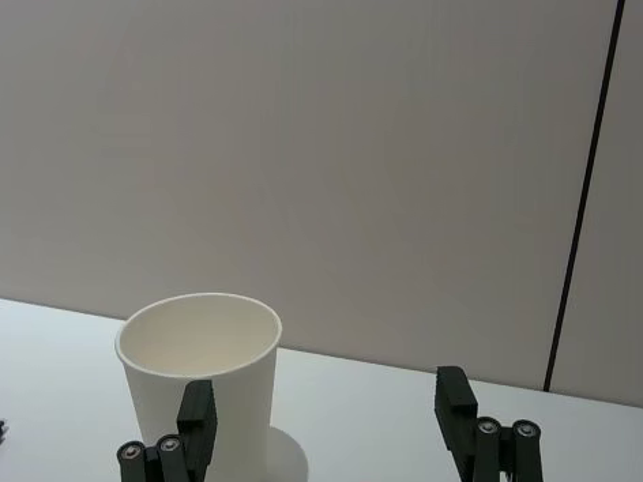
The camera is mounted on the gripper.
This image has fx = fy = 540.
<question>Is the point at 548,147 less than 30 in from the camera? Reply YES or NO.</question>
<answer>YES.</answer>
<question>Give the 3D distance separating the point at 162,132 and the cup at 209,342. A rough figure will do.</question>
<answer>8 in.</answer>
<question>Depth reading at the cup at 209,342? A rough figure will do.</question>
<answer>13 in.</answer>
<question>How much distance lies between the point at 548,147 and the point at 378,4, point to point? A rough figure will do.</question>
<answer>6 in.</answer>
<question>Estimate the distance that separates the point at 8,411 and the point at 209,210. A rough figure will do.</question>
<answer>8 in.</answer>
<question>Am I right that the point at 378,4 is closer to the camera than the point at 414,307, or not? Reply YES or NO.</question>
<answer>YES.</answer>
